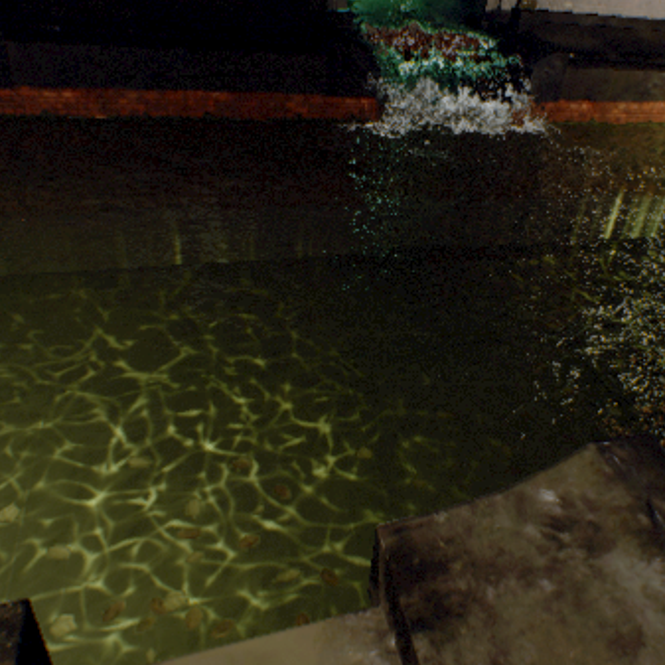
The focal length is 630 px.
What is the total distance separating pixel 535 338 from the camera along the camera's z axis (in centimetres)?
1334

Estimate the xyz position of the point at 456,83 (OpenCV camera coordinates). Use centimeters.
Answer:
(255, -507, 1219)

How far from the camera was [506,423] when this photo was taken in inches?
455

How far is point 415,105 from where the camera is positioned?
12308mm

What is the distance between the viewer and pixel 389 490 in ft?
33.2

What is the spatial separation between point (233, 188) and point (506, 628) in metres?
10.7

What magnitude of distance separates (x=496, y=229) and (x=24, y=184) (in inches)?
375

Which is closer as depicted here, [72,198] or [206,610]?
[206,610]

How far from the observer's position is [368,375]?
12246mm

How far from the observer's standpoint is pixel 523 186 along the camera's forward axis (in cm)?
1375

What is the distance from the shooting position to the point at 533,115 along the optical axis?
12.7 metres

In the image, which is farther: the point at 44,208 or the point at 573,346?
the point at 573,346

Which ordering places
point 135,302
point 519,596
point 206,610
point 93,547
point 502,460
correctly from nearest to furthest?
point 519,596 < point 206,610 < point 93,547 < point 502,460 < point 135,302

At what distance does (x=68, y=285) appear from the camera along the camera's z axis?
12897 millimetres

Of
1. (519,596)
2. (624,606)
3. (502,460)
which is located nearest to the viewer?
(624,606)

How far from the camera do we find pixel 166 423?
1135cm

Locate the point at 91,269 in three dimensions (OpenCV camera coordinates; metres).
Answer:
(-4.55, -1.30, 13.00)

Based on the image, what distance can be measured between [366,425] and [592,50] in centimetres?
978

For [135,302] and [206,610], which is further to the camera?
[135,302]

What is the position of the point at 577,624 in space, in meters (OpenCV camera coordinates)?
(1.18, 1.38, 2.99)

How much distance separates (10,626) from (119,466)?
7768 millimetres

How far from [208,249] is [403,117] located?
4789mm

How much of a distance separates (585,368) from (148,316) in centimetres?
877
